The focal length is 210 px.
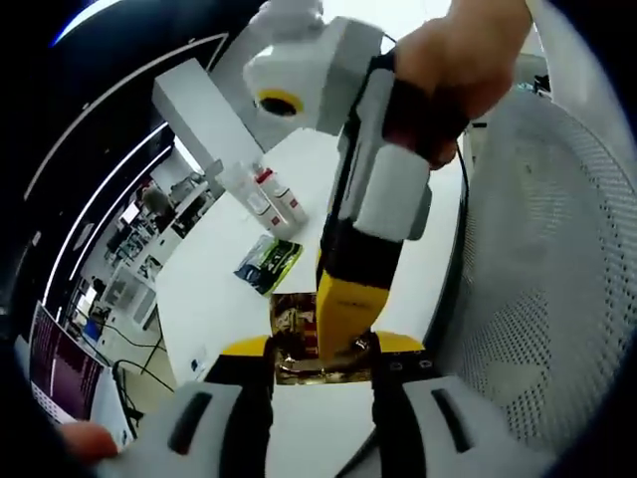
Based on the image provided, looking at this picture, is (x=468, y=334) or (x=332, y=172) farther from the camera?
(x=332, y=172)

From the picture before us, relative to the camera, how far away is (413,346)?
82 mm

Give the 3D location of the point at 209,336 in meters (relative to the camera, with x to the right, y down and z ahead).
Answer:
(-0.225, 0.193, 0.346)

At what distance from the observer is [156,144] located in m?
3.75

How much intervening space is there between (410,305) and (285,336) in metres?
0.17

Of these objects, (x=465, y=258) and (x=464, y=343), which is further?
(x=465, y=258)

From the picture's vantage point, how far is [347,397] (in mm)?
177

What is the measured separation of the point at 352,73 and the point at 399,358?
0.13 m

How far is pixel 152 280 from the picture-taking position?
1.46 m

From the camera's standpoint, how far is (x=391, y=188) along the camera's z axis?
0.229 feet

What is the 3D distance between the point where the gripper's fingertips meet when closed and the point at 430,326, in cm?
14.2

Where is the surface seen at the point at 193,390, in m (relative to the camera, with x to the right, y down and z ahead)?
(-0.044, 0.052, 0.047)

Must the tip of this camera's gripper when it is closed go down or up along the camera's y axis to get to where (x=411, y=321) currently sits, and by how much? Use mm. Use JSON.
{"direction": "down", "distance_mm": 40}

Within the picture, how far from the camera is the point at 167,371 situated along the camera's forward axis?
1.39 meters

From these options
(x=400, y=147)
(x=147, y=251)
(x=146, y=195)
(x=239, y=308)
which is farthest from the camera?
(x=146, y=195)

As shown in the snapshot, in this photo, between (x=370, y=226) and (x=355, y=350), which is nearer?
(x=370, y=226)

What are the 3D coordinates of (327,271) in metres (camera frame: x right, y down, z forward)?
(0.002, 0.013, 0.083)

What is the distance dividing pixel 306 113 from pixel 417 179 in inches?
2.90

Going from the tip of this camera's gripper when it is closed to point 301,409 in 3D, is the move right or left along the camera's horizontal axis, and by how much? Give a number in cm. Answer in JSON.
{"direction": "left", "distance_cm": 2.2}

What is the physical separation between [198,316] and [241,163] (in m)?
0.36

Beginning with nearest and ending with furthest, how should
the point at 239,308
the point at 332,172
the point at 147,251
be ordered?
1. the point at 239,308
2. the point at 332,172
3. the point at 147,251

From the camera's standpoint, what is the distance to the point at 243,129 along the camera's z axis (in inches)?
105.29

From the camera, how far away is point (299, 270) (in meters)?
0.35

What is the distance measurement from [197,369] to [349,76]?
1.538ft

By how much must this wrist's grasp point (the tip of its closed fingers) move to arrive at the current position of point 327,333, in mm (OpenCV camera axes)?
(5, -8, -36)

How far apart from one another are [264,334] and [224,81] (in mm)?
4144

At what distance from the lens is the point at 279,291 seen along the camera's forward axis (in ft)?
1.12
